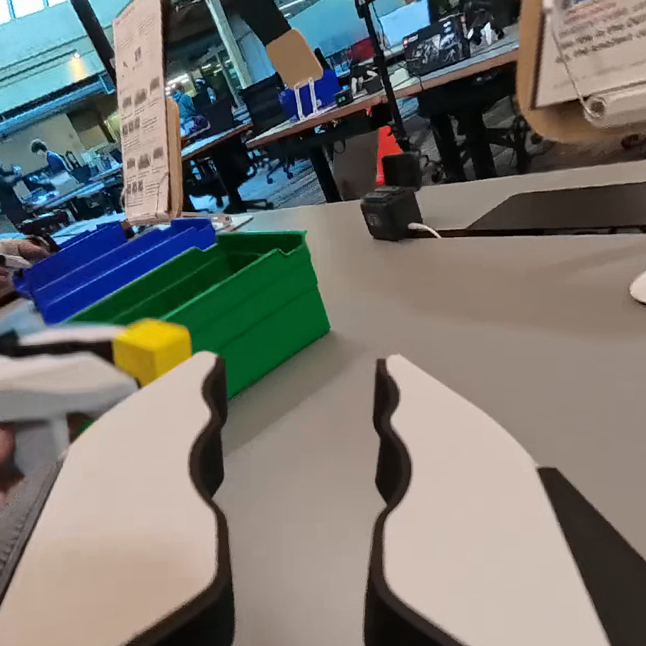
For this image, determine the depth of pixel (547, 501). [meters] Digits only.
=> 0.086
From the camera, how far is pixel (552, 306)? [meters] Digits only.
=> 0.458
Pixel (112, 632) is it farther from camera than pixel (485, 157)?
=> No
